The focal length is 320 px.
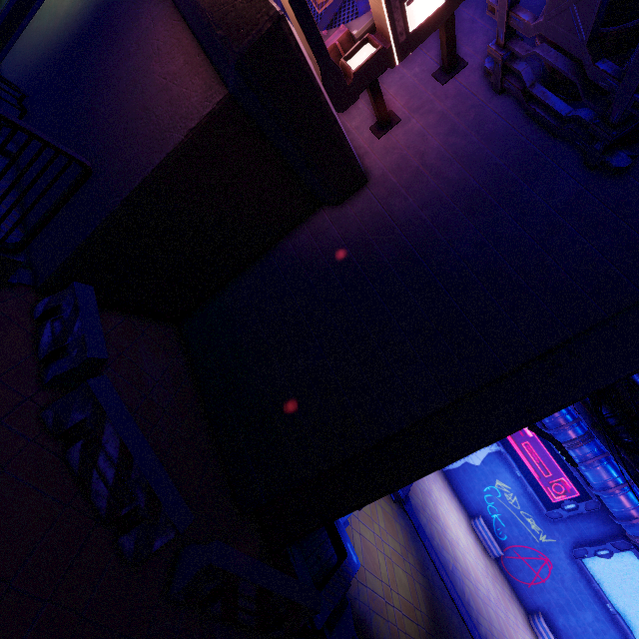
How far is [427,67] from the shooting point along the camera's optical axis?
6531 mm

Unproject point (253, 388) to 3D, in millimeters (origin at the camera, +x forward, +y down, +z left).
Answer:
(6824, 1482, 1418)

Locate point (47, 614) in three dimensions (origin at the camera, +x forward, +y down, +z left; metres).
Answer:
(3.51, 3.24, 2.99)

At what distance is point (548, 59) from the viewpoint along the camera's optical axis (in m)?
4.43

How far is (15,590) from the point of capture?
135 inches

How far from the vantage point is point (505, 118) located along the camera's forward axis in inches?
223

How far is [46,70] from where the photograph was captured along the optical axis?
7.30 meters

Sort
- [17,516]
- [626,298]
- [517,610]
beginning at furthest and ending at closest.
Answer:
[517,610] → [626,298] → [17,516]

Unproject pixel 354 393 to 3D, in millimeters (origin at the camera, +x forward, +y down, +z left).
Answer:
(5859, 1364, -650)

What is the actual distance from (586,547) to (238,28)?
2800cm

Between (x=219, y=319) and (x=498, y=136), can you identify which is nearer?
(x=498, y=136)

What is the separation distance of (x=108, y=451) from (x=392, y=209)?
619 cm

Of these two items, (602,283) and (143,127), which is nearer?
(602,283)

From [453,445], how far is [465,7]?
8.50 meters

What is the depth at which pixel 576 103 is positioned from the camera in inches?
206

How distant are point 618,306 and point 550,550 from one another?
23812 millimetres

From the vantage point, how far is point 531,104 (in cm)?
532

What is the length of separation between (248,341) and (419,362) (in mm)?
3704

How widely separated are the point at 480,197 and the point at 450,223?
2.10 ft

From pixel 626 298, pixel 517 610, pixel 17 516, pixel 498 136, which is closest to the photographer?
pixel 17 516

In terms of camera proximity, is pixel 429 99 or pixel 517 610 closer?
pixel 429 99

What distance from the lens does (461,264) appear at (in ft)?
18.0

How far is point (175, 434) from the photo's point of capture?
621 centimetres
